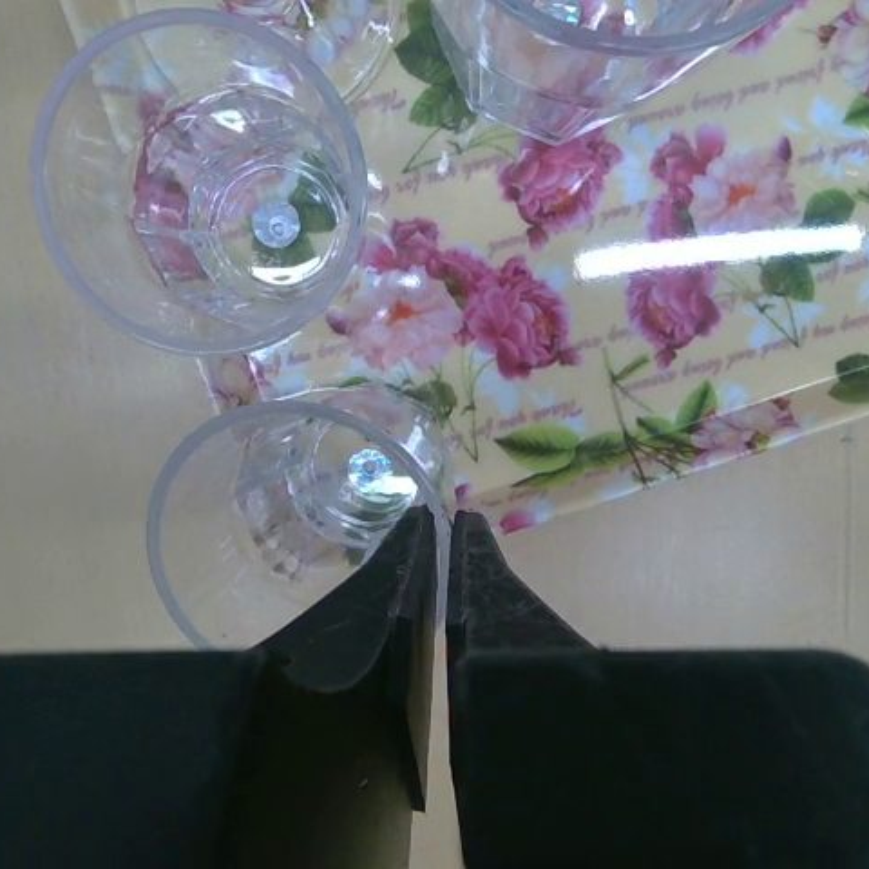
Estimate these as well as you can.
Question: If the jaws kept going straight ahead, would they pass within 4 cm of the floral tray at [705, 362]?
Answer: no

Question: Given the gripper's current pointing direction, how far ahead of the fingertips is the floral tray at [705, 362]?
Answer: 76 mm

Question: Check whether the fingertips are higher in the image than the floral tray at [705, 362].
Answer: no

